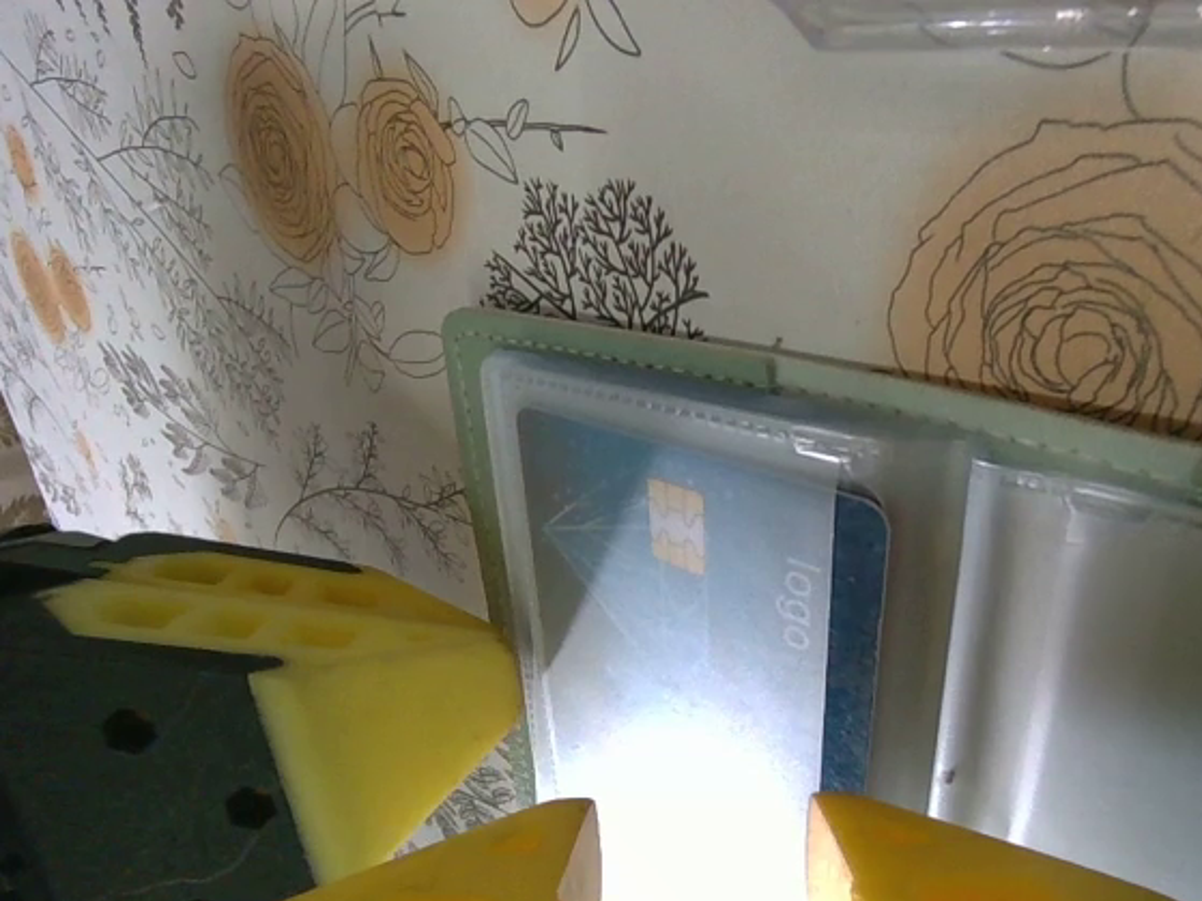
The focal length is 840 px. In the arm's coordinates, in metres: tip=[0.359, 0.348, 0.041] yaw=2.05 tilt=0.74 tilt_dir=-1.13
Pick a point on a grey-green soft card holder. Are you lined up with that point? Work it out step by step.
Grey-green soft card holder: at (1129, 635)
Where the gripper would land, going straight down: (785, 766)
Offset right in the image ≈ 0.034 m
Offset up in the image ≈ 0.030 m
Image right, in the arm's axes = (cos(yaw), sin(yaw)) = (cos(2.05), sin(2.05)) = (-0.461, 0.887)
Image up, in the arm's axes = (-sin(yaw), cos(yaw)) = (-0.887, -0.461)
Move = offset right × image right + offset up × image up = 0.034 × (-0.461, 0.887) + 0.030 × (-0.887, -0.461) = (-0.042, 0.016) m
New position = tip + move = (0.359, 0.348) + (-0.042, 0.016) = (0.317, 0.364) m
Length of the move = √((-0.042)² + 0.016²) = 0.045 m
Lined up (within 0.02 m)? 0.045 ≥ 0.02, so no
